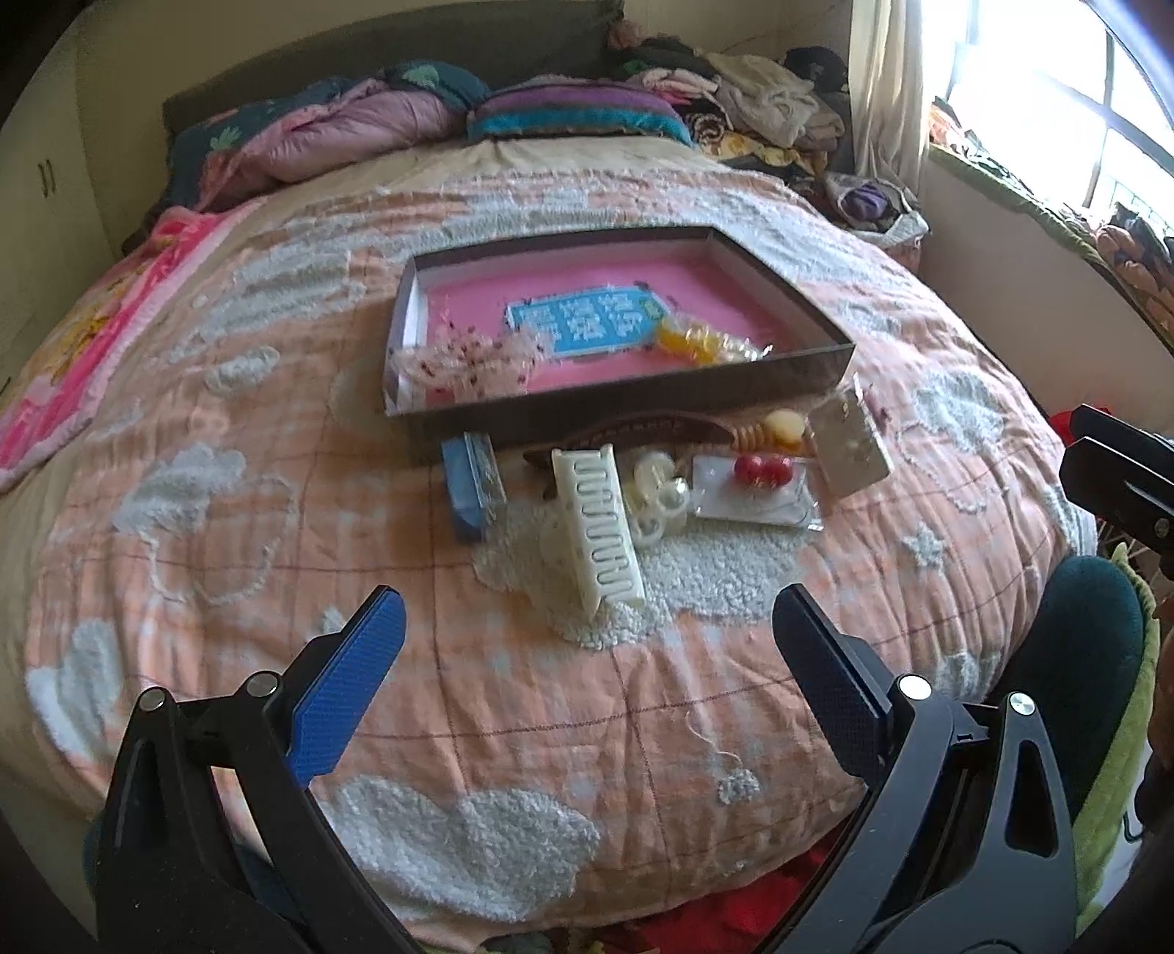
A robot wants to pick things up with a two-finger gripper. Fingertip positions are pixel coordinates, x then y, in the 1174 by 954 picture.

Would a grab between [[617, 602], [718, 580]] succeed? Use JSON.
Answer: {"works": false, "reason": "finger_hits_object"}

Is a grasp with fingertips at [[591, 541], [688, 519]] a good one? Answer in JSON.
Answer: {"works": false, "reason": "finger_hits_object"}

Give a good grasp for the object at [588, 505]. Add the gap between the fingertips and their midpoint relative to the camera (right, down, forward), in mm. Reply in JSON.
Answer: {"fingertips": [[543, 556], [646, 535]], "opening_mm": 49, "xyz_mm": [5, 36, 206]}

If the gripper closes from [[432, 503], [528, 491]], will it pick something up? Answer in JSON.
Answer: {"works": true}

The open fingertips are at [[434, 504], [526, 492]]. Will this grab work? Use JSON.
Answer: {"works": true}

